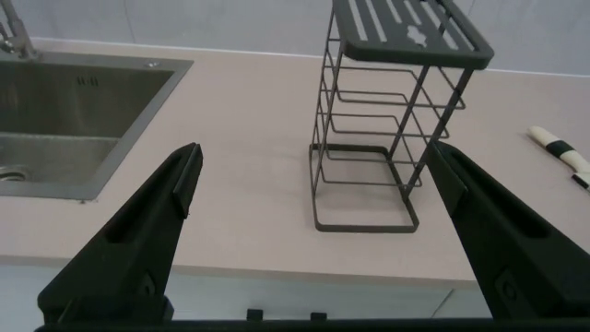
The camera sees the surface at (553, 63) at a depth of 75 cm.
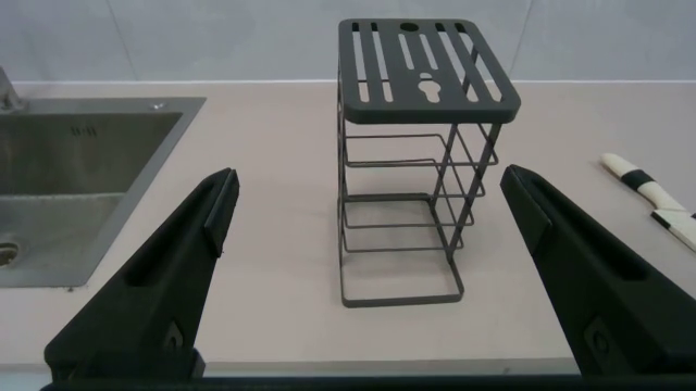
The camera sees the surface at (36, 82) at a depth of 68 cm.
